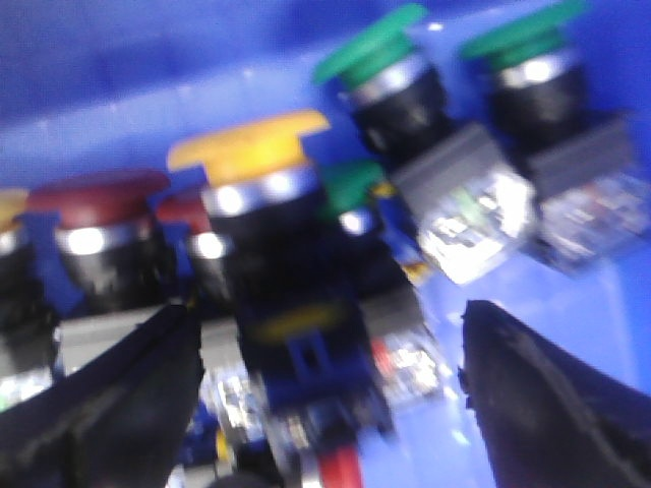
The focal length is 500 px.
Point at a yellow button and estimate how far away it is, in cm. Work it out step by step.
Pixel: (249, 151)
Edge pixels: (243, 125), (256, 177)
Size in the image = sqrt((256 - 243)^2 + (177 - 125)^2) = 54 px
True size: about 1.2 cm
Distance = focal length * true size / size in the image = 500 * 1.2 / 54 = 11.1 cm
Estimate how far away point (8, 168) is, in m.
0.156
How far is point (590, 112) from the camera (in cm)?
15.9
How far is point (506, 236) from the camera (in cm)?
14.7
